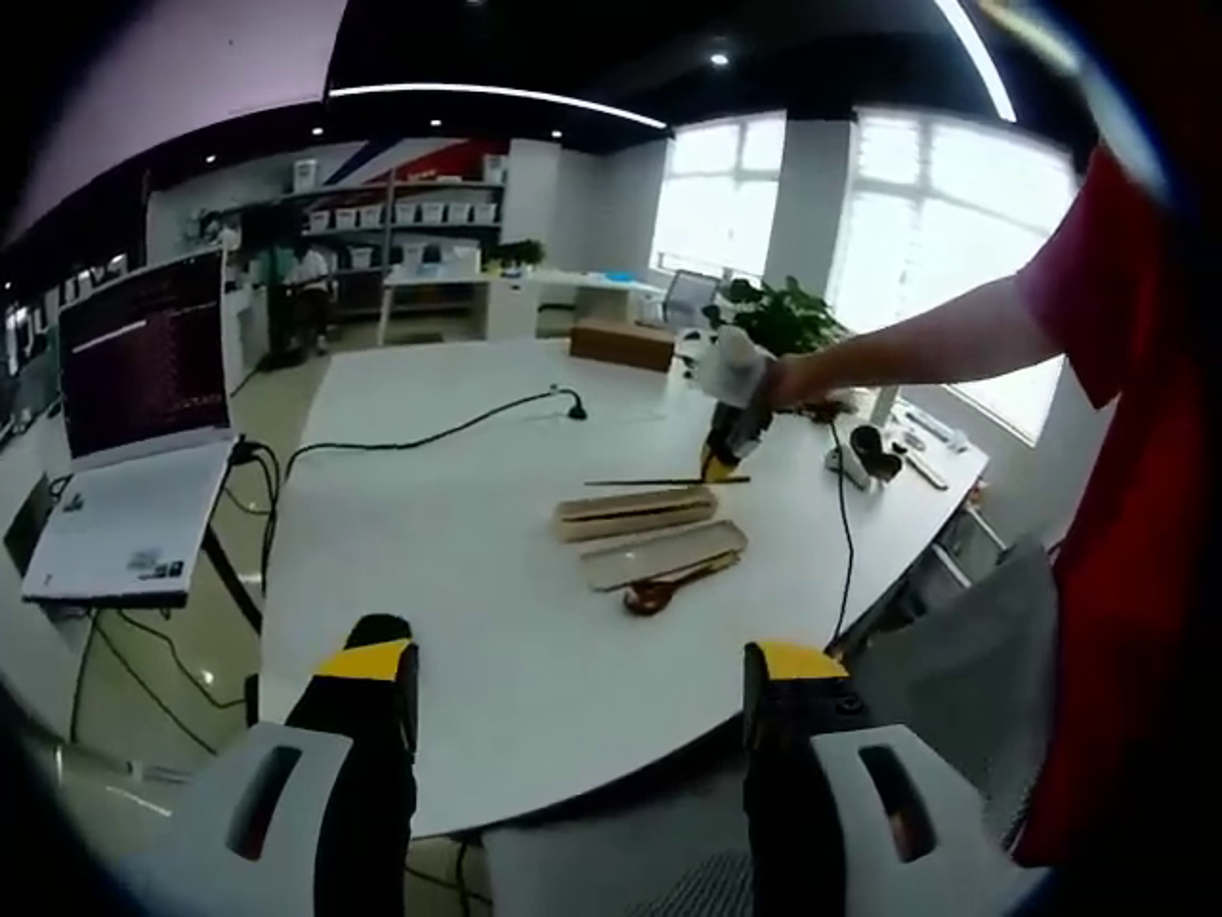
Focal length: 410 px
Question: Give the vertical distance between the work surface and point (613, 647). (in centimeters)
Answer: approximately 0.0 cm

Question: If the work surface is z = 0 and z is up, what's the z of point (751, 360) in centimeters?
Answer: approximately 25.7 cm

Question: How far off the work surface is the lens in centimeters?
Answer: approximately 34.1 cm

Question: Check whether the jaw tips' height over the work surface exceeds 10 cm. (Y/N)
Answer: Y

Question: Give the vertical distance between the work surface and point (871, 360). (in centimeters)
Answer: approximately 29.5 cm

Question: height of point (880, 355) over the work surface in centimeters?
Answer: approximately 30.4 cm

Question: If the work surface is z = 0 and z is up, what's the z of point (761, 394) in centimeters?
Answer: approximately 22.1 cm

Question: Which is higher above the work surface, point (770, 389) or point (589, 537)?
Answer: point (770, 389)

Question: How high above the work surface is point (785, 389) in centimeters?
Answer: approximately 23.1 cm

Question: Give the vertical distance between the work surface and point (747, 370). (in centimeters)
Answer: approximately 24.6 cm

